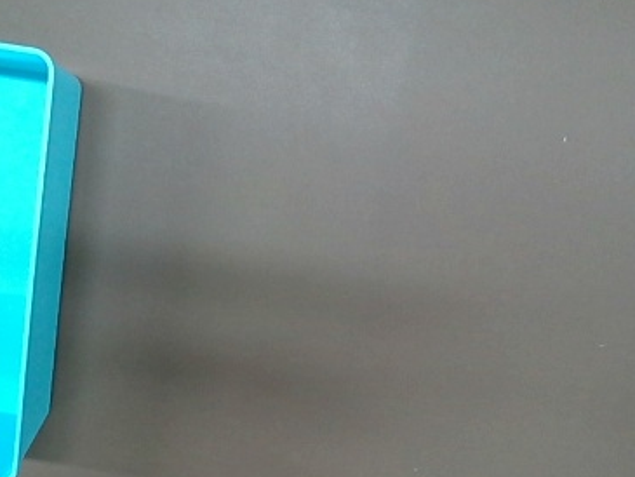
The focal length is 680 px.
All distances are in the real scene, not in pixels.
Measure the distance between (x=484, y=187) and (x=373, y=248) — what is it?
102 mm

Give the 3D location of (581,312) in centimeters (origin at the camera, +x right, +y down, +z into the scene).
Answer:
(21.9, 6.2, 58.5)

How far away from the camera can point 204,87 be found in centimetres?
53.5

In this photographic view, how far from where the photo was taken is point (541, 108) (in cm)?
55.5

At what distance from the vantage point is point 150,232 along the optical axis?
551 millimetres

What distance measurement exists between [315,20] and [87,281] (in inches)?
11.15

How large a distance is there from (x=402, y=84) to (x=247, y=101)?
0.12 m

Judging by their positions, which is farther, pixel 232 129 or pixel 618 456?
pixel 618 456

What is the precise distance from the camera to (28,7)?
51.5cm

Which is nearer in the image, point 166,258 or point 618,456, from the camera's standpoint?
point 166,258

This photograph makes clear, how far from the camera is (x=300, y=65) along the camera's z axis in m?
0.54

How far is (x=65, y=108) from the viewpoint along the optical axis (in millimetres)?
479

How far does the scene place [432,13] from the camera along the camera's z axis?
1.762ft

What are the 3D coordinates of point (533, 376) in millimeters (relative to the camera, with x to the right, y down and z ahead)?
(182, 118, 592)

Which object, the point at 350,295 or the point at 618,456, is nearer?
the point at 350,295

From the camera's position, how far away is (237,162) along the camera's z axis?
1.793 feet

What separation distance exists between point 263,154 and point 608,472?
0.41 meters

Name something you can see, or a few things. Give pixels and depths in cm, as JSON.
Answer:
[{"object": "bin", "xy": [37, 260], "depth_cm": 45.7}]
